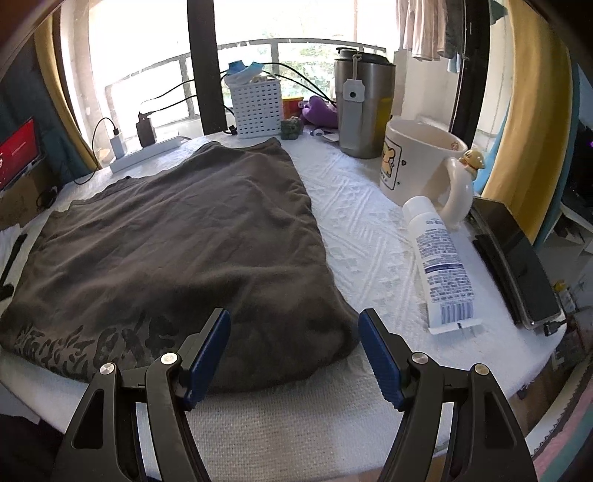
range to point <330, 291>: 14.0 centimeters.
range to point <272, 165>: 27.9 centimeters.
range to point <209, 324>: 9.5 centimeters.
range to point <100, 208>: 27.8 centimeters.
range to point <322, 85>: 166.7 centimeters.
range to point <370, 81>: 21.5 centimeters.
